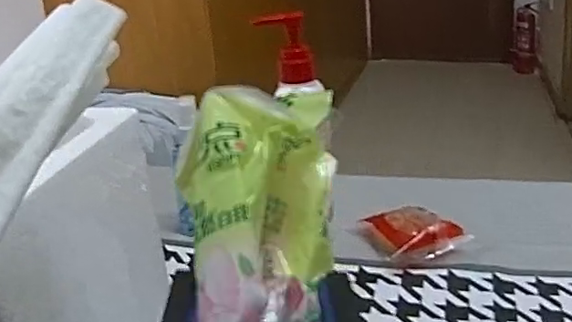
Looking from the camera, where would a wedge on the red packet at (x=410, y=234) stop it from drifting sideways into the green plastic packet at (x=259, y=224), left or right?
left
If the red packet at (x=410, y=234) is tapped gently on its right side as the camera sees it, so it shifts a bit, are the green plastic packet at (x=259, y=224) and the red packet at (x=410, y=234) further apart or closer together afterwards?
closer together
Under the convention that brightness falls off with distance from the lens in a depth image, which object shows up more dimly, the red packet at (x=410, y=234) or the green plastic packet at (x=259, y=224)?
the red packet
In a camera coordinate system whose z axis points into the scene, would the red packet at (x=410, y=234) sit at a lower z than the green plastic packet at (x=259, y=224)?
no
